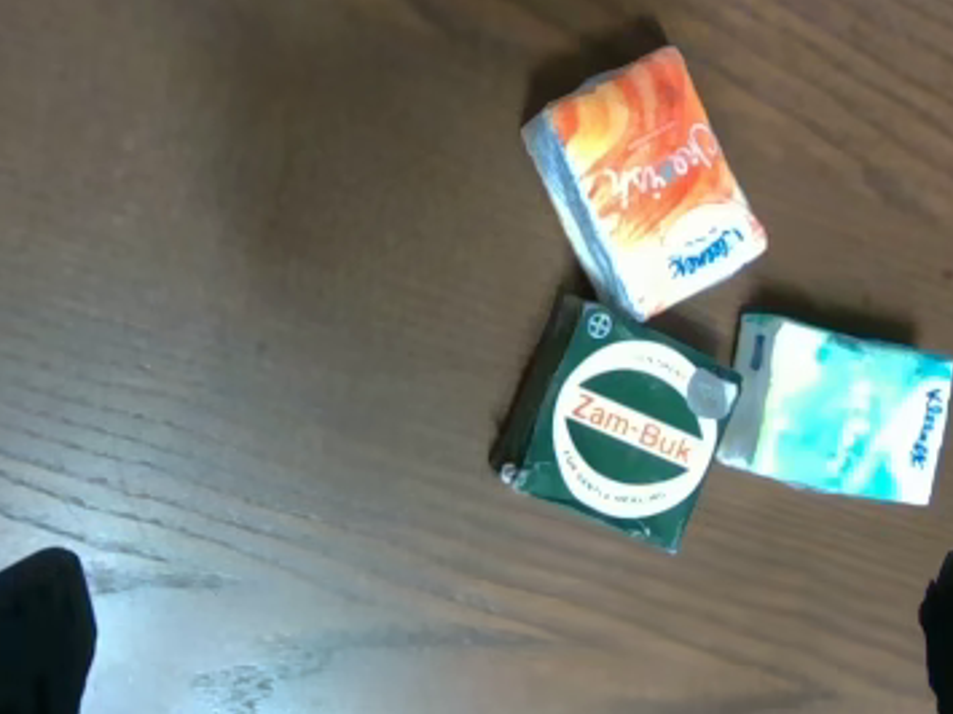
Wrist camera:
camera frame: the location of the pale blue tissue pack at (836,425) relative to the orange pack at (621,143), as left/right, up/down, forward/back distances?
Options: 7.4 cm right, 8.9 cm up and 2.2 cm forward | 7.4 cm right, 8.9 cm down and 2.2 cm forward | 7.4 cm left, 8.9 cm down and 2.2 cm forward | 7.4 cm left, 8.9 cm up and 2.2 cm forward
7.4 cm right, 8.9 cm down and 2.2 cm forward
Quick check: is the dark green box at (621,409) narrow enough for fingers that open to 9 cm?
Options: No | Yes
Yes
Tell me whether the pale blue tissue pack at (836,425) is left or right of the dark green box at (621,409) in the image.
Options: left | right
right
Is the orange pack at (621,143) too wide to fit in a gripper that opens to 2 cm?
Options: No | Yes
Yes
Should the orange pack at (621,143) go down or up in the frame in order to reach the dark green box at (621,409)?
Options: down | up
down
